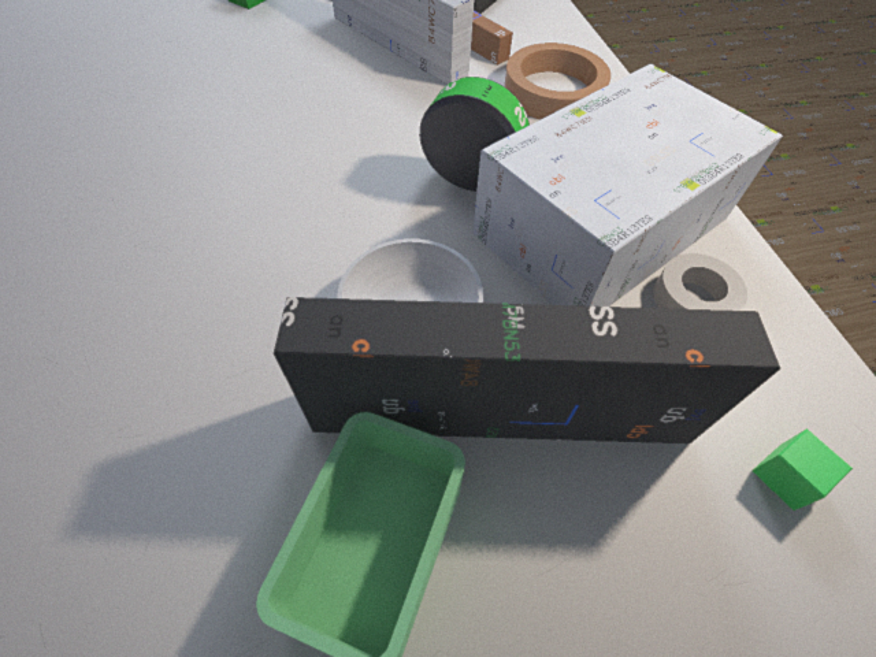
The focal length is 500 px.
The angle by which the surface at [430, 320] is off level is 0°.
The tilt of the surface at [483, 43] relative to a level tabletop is 90°.
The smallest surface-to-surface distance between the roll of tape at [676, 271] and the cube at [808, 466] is 0.085 metres.
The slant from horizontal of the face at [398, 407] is 90°.
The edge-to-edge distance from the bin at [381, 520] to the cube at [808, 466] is 0.174 metres.
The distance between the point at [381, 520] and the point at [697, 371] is 0.179 metres.
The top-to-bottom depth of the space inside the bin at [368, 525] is 0.039 metres.
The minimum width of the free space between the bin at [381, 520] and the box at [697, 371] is 0.005 metres.
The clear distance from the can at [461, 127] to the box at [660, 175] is 0.007 metres.
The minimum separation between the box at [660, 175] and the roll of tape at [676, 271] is 0.005 metres.
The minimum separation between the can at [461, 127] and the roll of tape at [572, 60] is 0.092 metres.
